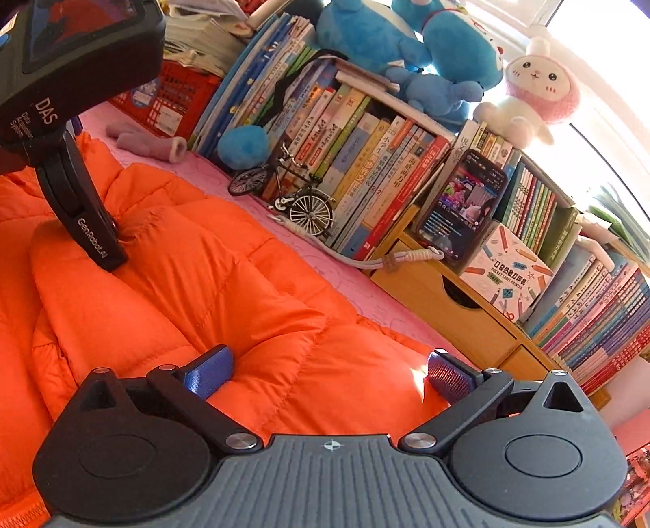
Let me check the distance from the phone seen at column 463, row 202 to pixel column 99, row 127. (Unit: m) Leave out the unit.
0.564
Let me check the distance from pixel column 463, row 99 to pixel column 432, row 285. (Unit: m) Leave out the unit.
0.275
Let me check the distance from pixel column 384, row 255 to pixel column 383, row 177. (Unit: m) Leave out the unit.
0.115
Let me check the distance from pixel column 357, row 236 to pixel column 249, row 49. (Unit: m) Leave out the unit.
0.353
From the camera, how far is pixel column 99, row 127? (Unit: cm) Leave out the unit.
32.5
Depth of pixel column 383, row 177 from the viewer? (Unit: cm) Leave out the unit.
42.0
